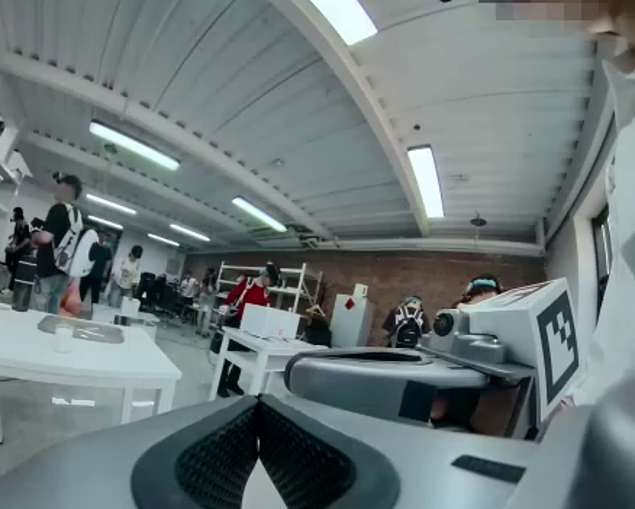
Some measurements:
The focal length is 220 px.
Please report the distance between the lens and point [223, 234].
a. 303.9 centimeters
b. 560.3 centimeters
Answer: b.
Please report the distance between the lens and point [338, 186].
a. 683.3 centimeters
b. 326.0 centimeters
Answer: b.
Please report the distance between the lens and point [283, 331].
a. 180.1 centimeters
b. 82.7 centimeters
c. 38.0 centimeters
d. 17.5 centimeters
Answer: a.
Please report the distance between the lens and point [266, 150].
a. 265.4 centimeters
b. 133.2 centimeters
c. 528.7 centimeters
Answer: a.
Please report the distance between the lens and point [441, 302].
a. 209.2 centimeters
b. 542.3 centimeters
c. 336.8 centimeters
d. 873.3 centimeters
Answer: c.
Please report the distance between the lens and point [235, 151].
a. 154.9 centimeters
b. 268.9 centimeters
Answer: b.
